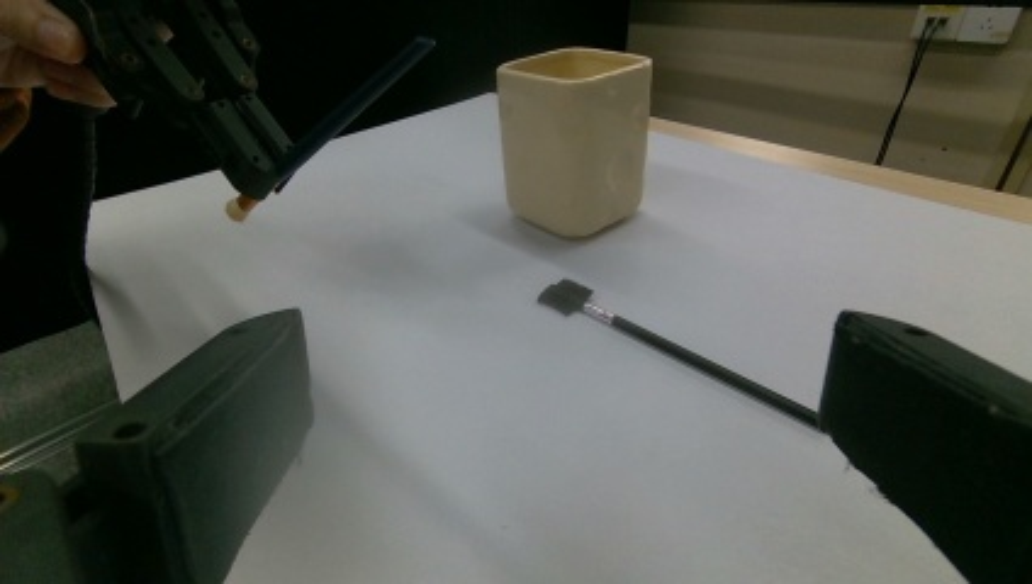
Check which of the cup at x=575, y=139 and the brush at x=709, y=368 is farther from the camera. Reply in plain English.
That would be the cup.

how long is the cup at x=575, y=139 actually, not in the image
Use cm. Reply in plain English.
13.9 centimetres or so.

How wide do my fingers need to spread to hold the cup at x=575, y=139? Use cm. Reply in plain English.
9.7 centimetres, roughly.

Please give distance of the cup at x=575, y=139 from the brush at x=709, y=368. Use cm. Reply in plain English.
I get 15.8 centimetres.

